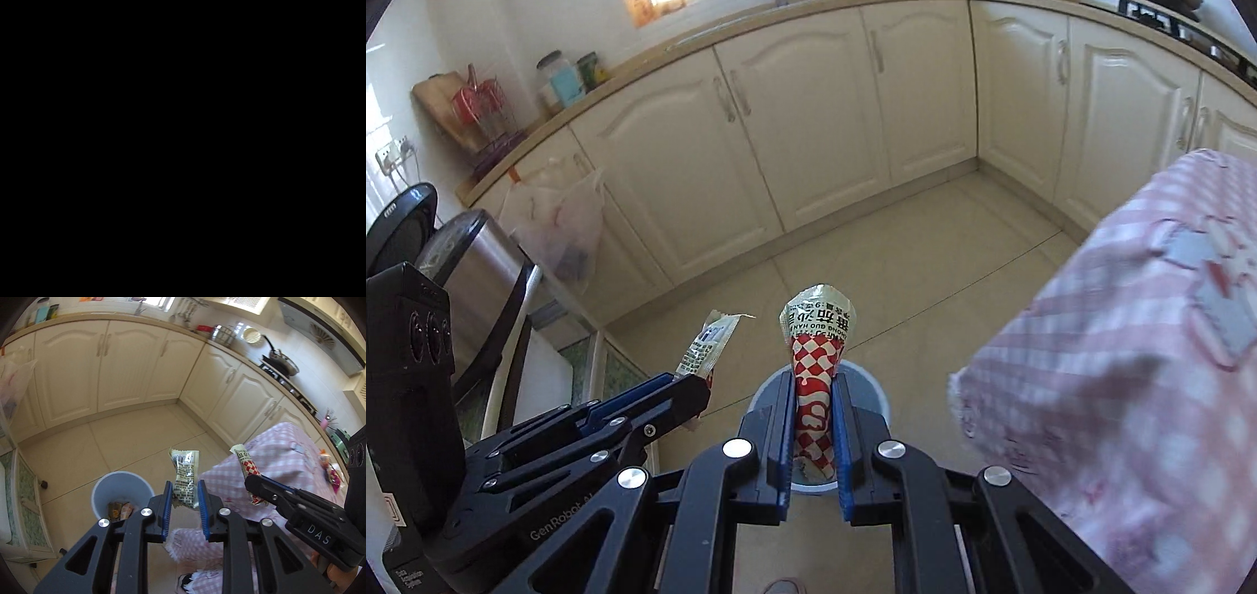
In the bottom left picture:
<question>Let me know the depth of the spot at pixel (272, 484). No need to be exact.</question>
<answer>~11 cm</answer>
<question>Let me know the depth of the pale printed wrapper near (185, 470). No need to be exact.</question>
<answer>~13 cm</answer>
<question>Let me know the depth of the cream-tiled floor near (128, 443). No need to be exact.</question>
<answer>~94 cm</answer>
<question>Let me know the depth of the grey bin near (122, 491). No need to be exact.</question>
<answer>~61 cm</answer>
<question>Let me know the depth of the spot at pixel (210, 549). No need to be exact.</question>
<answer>~30 cm</answer>
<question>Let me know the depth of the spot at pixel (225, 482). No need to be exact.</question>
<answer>~35 cm</answer>
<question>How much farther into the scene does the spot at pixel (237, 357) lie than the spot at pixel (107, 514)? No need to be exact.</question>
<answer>~30 cm</answer>
